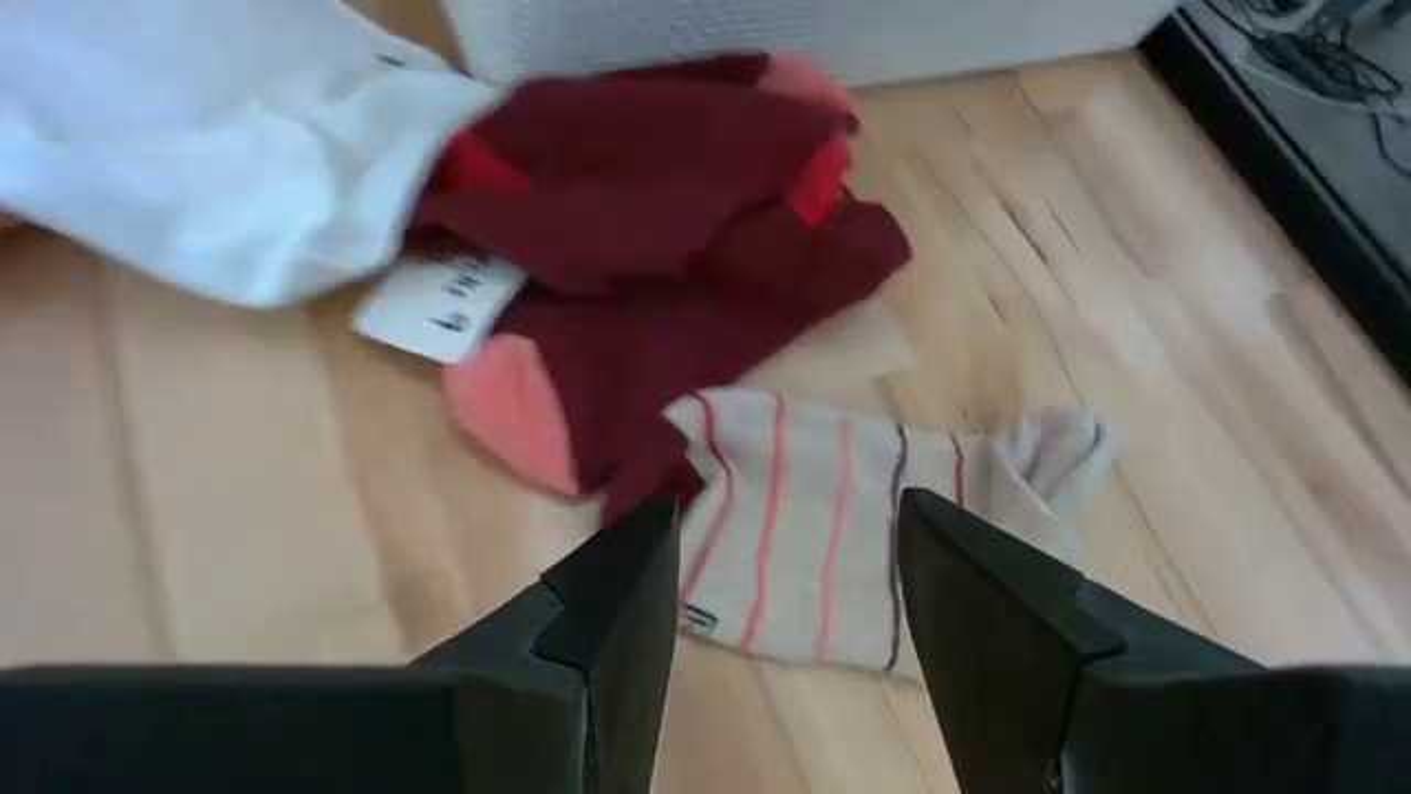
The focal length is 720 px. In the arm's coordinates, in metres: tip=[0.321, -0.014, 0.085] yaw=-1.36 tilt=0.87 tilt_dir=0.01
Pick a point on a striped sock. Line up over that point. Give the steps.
Striped sock: pixel (805, 466)
Spot straight below the gripper: (682, 624)
Gap right in the picture ≈ 0.033 m
Gap up in the picture ≈ 0.044 m
Picture right, in the arm's axes = (cos(yaw), sin(yaw)) = (cos(-1.36), sin(-1.36)) = (0.209, -0.978)
Picture up, in the arm's axes = (-sin(yaw), cos(yaw)) = (0.978, 0.209)
Move = gap right · picture right + gap up · picture up = 0.033 · (0.209, -0.978) + 0.044 · (0.978, 0.209) = (0.050, -0.023) m
Target = tip + move = (0.321, -0.014) + (0.050, -0.023) = (0.371, -0.037) m
Length of the move = √(0.050² + (-0.023)²) = 0.055 m
Lined up before the move (within 0.02 m)? 0.055 ≥ 0.02, so no
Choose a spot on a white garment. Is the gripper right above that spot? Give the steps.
White garment: pixel (228, 129)
Spot straight below the gripper: (682, 624)
Gap right in the picture ≈ -0.131 m
Gap up in the picture ≈ 0.119 m
Picture right, in the arm's axes = (cos(yaw), sin(yaw)) = (cos(-1.36), sin(-1.36)) = (0.209, -0.978)
Picture up, in the arm's axes = (-sin(yaw), cos(yaw)) = (0.978, 0.209)
Move = gap right · picture right + gap up · picture up = -0.131 · (0.209, -0.978) + 0.119 · (0.978, 0.209) = (0.089, 0.153) m
Target = tip + move = (0.321, -0.014) + (0.089, 0.153) = (0.410, 0.139) m
Length of the move = √(0.089² + 0.153²) = 0.177 m
Lined up (within 0.02 m)? 0.177 ≥ 0.02, so no
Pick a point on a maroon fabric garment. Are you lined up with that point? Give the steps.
Maroon fabric garment: pixel (625, 175)
Spot straight below the gripper: (682, 624)
Gap right in the picture ≈ -0.024 m
Gap up in the picture ≈ 0.120 m
Picture right, in the arm's axes = (cos(yaw), sin(yaw)) = (cos(-1.36), sin(-1.36)) = (0.209, -0.978)
Picture up, in the arm's axes = (-sin(yaw), cos(yaw)) = (0.978, 0.209)
Move = gap right · picture right + gap up · picture up = -0.024 · (0.209, -0.978) + 0.120 · (0.978, 0.209) = (0.112, 0.049) m
Target = tip + move = (0.321, -0.014) + (0.112, 0.049) = (0.433, 0.035) m
Length of the move = √(0.112² + 0.049²) = 0.122 m
Lined up (within 0.02 m)? 0.122 ≥ 0.02, so no
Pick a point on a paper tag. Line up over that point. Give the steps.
Paper tag: pixel (428, 312)
Spot straight below the gripper: (682, 624)
Gap right in the picture ≈ -0.073 m
Gap up in the picture ≈ 0.077 m
Picture right, in the arm's axes = (cos(yaw), sin(yaw)) = (cos(-1.36), sin(-1.36)) = (0.209, -0.978)
Picture up, in the arm's axes = (-sin(yaw), cos(yaw)) = (0.978, 0.209)
Move = gap right · picture right + gap up · picture up = -0.073 · (0.209, -0.978) + 0.077 · (0.978, 0.209) = (0.060, 0.087) m
Target = tip + move = (0.321, -0.014) + (0.060, 0.087) = (0.381, 0.073) m
Length of the move = √(0.060² + 0.087²) = 0.106 m
Lined up before the move (within 0.02 m)? 0.106 ≥ 0.02, so no
